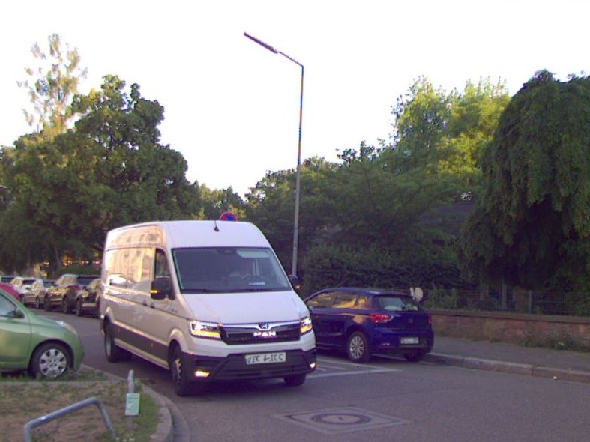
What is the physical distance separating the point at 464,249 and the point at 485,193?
156 centimetres

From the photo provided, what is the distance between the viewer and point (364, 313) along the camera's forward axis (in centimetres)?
1442

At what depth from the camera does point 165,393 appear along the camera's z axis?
10435 millimetres

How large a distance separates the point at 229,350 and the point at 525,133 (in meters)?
8.56

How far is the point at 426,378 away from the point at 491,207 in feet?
24.4

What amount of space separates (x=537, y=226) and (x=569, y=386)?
8.31 m

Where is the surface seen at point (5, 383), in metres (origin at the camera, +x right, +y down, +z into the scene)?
(-4.07, 2.19, 10.22)

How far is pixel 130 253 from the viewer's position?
13.3 m

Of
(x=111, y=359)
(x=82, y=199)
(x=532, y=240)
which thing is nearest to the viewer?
(x=111, y=359)

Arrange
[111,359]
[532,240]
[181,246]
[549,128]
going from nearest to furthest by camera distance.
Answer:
[181,246] < [111,359] < [549,128] < [532,240]

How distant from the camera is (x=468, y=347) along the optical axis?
15807 millimetres

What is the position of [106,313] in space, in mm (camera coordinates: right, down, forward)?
(-3783, 1785, 14652)

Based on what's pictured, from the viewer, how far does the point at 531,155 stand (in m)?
15.2

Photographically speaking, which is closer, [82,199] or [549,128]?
[549,128]

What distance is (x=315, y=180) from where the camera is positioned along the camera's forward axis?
28735mm

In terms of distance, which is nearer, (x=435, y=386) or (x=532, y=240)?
(x=435, y=386)

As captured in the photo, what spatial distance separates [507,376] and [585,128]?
563 cm

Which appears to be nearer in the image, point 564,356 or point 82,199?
point 564,356

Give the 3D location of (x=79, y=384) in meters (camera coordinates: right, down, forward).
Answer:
(-3.10, 2.27, 10.46)

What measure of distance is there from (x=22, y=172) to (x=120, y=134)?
5.99 metres

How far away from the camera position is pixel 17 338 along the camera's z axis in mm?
10900

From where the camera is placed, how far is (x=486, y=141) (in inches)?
729

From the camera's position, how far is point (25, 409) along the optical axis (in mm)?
7959
